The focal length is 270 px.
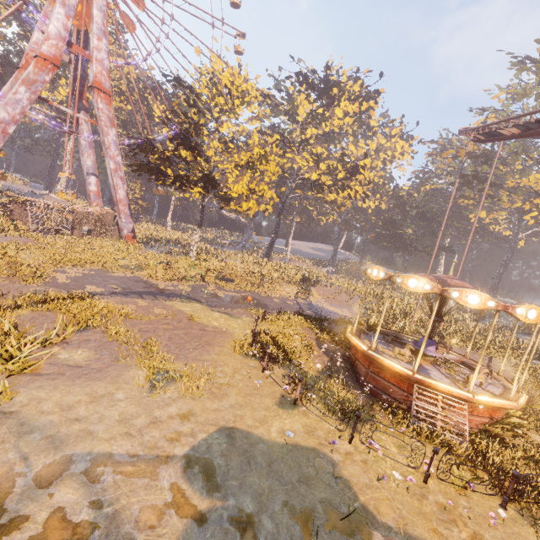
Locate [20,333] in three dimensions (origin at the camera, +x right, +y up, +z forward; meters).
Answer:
(-7.11, -1.82, 7.70)

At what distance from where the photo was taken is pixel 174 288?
2130 cm

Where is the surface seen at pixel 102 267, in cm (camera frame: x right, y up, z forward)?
(-1371, 17, 2211)

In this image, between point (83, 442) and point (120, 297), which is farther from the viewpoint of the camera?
point (120, 297)

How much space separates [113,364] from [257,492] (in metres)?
5.86

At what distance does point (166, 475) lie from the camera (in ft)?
18.2

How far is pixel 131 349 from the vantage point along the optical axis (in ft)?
31.6

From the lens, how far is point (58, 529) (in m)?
4.24

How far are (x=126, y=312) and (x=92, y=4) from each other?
31694 mm

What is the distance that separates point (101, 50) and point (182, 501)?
120ft

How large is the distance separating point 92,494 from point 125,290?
48.4 feet

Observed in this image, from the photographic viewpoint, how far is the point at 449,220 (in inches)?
1937

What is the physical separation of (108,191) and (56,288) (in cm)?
6596

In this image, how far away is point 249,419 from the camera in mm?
7820

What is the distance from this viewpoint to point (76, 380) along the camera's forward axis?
7.50 meters

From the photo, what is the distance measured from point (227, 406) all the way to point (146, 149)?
76.2ft

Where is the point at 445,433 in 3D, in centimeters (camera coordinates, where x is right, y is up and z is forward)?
(606, -562, 930)

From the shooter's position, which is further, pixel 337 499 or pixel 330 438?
pixel 330 438

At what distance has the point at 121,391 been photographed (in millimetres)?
7613

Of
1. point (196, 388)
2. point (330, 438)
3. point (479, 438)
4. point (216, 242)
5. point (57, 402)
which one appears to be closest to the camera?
point (57, 402)

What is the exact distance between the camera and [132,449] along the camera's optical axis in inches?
233

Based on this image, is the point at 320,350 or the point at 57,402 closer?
the point at 57,402

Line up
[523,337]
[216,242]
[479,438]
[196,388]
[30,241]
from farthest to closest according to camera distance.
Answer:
[216,242] > [523,337] > [30,241] > [479,438] > [196,388]
